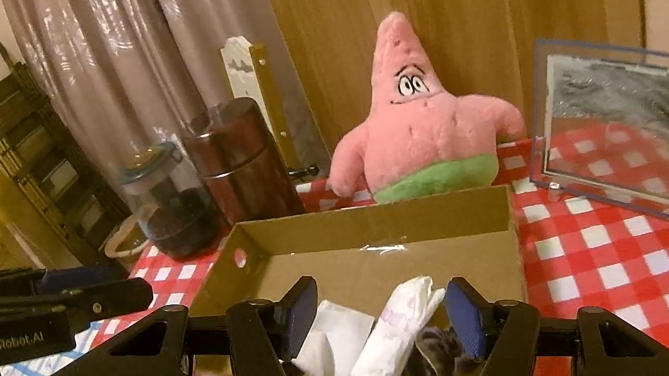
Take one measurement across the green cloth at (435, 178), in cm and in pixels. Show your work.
Physical size: about 13.6 cm
Opposite edges: (381, 188), (498, 167)
Apparent size = sqrt((498 - 381)^2 + (188 - 167)^2) = 119 px
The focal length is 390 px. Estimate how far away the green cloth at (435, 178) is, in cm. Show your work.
Distance from the camera = focal length * physical size / apparent size = 390 * 13.6 / 119 = 44.6 cm
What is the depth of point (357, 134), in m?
0.444
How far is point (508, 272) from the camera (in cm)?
37.2
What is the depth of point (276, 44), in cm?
131.0
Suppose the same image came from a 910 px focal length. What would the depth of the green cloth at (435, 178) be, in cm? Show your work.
Distance from the camera = focal length * physical size / apparent size = 910 * 13.6 / 119 = 104.0 cm
